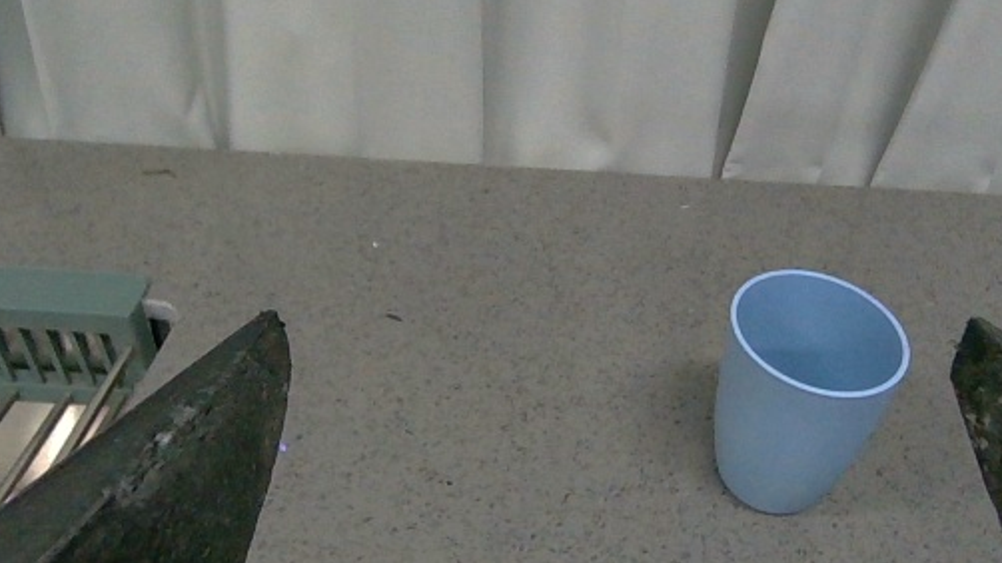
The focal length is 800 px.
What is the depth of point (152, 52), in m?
0.611
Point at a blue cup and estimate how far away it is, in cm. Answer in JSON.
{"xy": [815, 362], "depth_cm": 40.3}
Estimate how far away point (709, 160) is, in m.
0.652
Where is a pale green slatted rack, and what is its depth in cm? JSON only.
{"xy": [60, 338], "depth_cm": 48.6}
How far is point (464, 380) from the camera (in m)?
0.459
